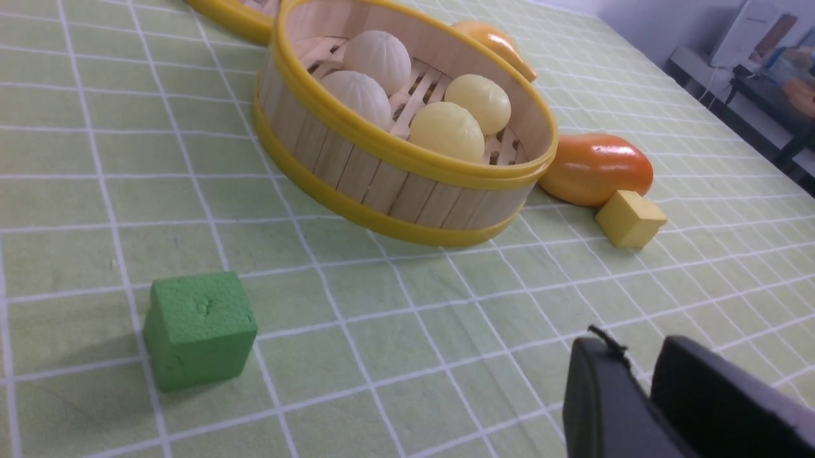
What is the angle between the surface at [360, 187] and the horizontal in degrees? about 90°
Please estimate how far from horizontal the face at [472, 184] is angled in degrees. about 85°
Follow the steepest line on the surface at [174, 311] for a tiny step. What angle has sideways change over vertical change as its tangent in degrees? about 90°
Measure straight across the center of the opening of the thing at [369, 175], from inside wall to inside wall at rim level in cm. about 20 centimetres
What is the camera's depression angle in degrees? about 38°
